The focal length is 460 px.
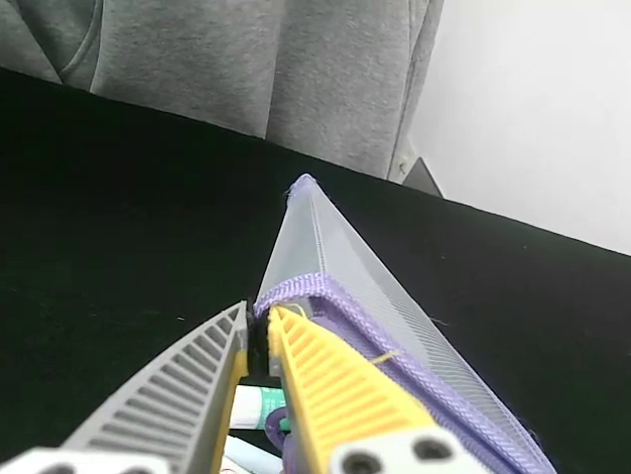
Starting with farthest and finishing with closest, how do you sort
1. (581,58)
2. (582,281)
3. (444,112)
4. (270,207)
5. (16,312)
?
(444,112)
(581,58)
(582,281)
(270,207)
(16,312)

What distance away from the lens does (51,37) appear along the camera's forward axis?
439 mm

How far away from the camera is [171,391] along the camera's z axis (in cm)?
9.4

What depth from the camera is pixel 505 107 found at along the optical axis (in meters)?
1.145

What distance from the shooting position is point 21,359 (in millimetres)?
221

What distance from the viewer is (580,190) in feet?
3.127

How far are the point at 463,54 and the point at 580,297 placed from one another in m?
1.007

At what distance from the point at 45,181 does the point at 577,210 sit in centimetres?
96.4

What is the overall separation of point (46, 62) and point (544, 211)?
3.179 feet

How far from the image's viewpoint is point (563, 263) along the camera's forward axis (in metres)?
0.510

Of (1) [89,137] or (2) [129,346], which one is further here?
(1) [89,137]

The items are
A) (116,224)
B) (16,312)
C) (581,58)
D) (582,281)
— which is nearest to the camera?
(16,312)

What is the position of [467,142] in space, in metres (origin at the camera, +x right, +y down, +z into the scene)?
(0.411, -0.256, 1.257)

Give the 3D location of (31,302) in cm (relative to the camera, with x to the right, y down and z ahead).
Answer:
(-15.4, 3.5, 24.6)

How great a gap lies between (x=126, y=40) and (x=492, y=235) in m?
0.415

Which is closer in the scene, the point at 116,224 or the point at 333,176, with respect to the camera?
the point at 116,224

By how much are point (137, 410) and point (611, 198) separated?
1.012 metres

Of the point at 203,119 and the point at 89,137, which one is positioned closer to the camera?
the point at 89,137

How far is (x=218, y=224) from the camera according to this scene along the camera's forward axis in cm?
35.1

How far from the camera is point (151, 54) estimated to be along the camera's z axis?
43.2 centimetres

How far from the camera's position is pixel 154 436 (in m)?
0.083

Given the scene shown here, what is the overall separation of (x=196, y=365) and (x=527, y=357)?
333 mm

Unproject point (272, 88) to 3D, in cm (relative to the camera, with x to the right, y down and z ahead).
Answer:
(-4.6, -16.0, 49.3)
